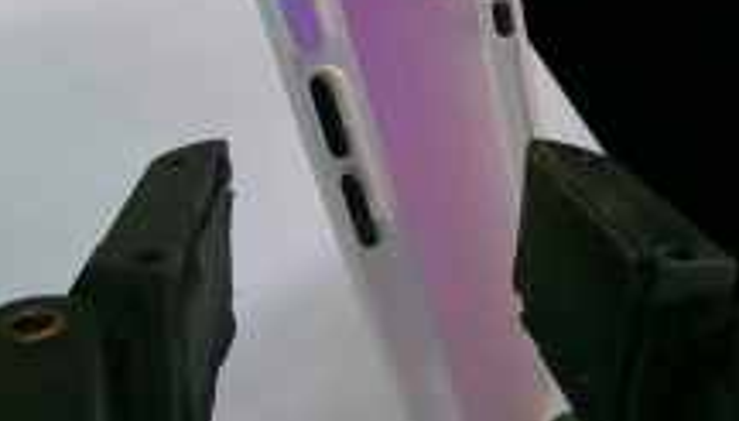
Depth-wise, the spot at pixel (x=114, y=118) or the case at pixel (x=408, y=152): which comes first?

The case at pixel (x=408, y=152)

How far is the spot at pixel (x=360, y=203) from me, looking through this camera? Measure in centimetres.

9.7 cm

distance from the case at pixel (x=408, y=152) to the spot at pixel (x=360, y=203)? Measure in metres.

0.019 m

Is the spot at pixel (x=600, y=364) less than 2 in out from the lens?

No

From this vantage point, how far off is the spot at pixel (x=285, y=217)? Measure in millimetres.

327 mm

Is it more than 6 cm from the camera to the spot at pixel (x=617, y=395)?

Yes

